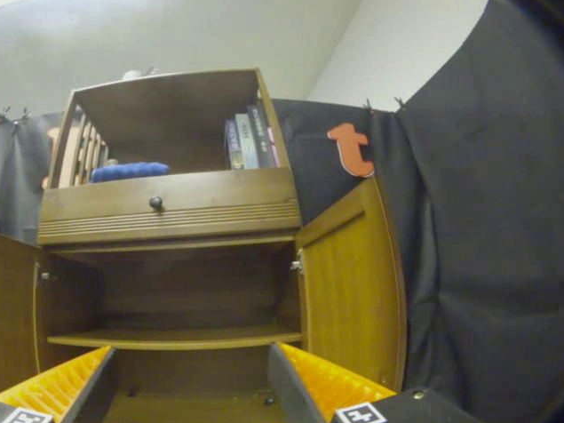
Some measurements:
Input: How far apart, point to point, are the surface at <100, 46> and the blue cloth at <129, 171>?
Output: Approx. 195.4 centimetres.
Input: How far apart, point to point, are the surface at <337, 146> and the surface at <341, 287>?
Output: Approx. 92.4 centimetres.
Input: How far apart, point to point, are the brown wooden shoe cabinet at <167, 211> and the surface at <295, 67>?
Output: Approx. 247.0 centimetres.
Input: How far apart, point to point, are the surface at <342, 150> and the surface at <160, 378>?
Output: Approx. 119.9 centimetres.
